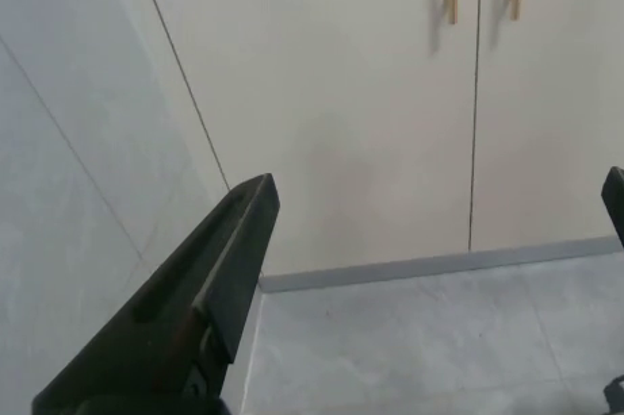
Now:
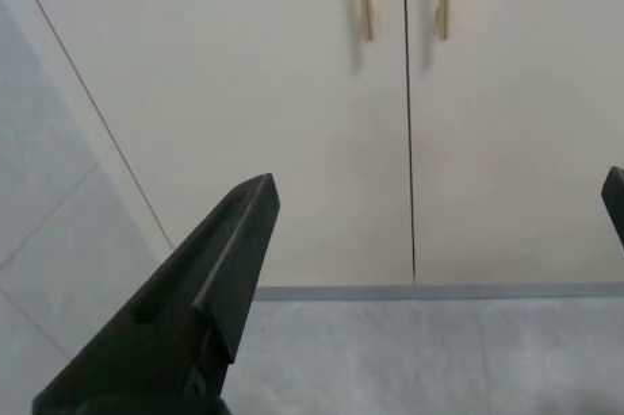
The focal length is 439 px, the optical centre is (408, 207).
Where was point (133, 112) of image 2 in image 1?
[228, 104]
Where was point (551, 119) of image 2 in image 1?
[596, 85]
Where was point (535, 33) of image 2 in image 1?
[586, 9]
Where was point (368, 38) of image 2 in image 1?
[451, 22]
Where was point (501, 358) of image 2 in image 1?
[552, 311]
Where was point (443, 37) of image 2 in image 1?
[513, 17]
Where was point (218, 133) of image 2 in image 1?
[305, 118]
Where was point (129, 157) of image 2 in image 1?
[218, 148]
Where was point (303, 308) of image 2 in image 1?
[361, 289]
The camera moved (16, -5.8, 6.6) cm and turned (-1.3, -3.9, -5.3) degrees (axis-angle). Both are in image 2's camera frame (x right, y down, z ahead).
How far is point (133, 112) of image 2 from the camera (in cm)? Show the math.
Match in image 1: (228, 104)
Lens distortion: small
Corrected for the turn = (228, 104) rotated by (1.3, 3.9, 5.3) degrees = (271, 82)
Shift in x = 271 - 133 = 138 px
Pixels from centre = 271 - 408 = -137 px
Depth = (focal length × move right - pixels from centre × move ahead) / shift = (439 × 16 - (-137) × 6.6) / 138 = (7024 - (-904.2)) / 138 = 7928.2 / 138 = 57.5 cm
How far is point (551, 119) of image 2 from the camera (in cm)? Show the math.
Match in image 1: (596, 85)
Lens distortion: small
Corrected for the turn = (596, 85) rotated by (1.3, 3.9, 5.3) degrees = (645, 90)
Shift in x = 645 - 551 = 94 px
Pixels from centre = 645 - 408 = 237 px
Depth = (focal length × move right - pixels from centre × move ahead) / shift = (439 × 16 - 237 × 6.6) / 94 = (7024 - 1564.2) / 94 = 5459.8 / 94 = 58.1 cm
